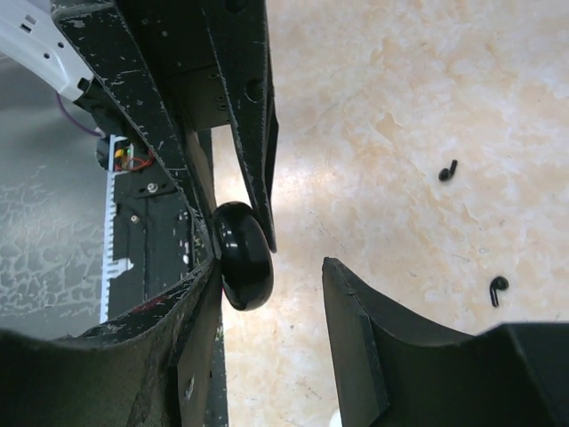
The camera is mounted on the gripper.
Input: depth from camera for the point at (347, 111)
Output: That's 471 mm.
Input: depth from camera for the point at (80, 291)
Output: That's 475 mm.
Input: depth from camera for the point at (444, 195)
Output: That's 409 mm.
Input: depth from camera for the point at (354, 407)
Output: That's 91 mm.
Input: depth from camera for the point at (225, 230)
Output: That's 154 mm.
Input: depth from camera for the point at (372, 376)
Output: That's 75 mm.
